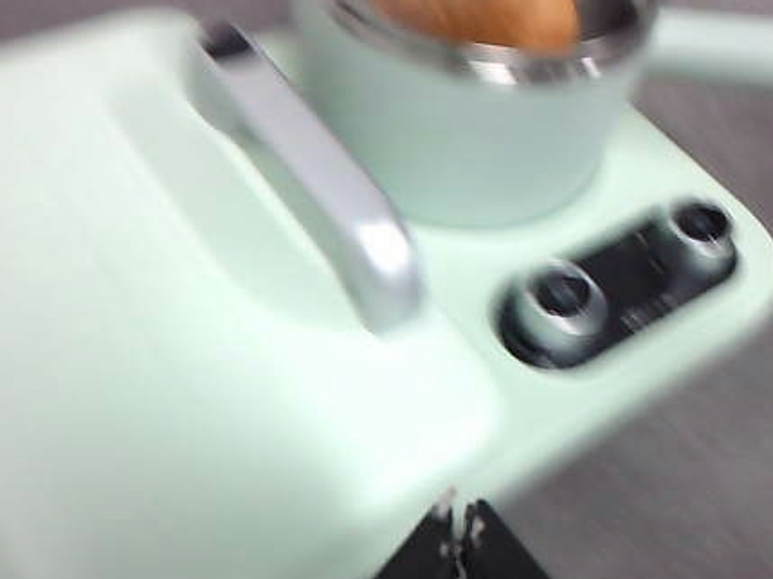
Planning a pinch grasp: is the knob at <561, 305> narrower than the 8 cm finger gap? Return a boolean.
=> True
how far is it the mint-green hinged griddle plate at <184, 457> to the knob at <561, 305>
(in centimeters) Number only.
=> 15.2
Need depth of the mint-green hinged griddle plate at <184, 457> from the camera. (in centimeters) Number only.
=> 25.4
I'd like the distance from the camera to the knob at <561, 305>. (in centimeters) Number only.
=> 32.5
